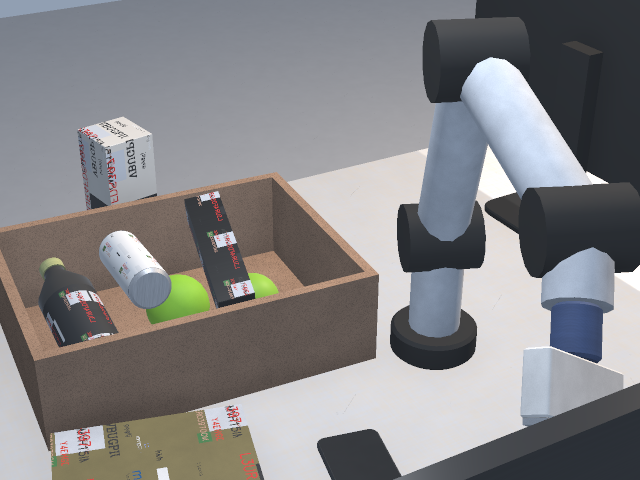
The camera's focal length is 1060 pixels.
the box at [218, 250] depth (from camera):
129 cm
the can at [135, 270] distance from viewpoint:
124 cm
distance from the box at [218, 250] to the can at [135, 270]:
11 cm
Distance (the point at [541, 35], the point at [528, 88]):
57 cm
closer: the point at [410, 453] or the point at [143, 232]:
the point at [410, 453]
distance camera to the point at [536, 88]:
157 cm
the point at [541, 35] distance to camera:
153 cm
depth of the point at [528, 88]:
99 cm
